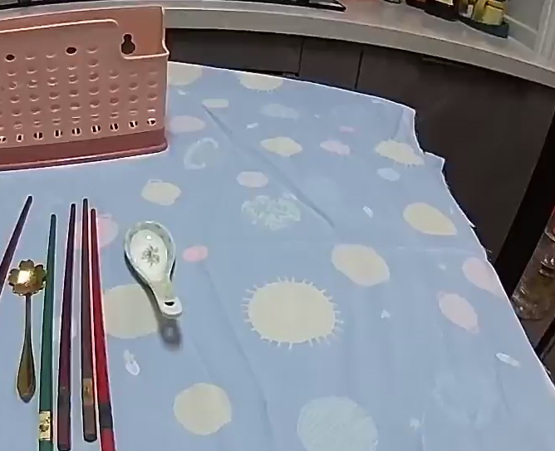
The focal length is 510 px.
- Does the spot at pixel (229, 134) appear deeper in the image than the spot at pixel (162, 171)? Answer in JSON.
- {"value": true}
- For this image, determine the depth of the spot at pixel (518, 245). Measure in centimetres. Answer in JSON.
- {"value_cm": 134.5}
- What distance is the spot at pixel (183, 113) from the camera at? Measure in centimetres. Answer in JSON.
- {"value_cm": 61.0}
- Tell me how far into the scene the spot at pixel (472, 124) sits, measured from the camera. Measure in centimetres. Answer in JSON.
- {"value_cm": 110.7}
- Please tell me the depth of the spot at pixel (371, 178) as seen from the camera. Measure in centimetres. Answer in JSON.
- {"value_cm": 53.8}
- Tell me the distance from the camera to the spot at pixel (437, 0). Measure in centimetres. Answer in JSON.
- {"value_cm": 122.4}
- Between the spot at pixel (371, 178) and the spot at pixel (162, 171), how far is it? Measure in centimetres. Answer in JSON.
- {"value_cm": 21.4}
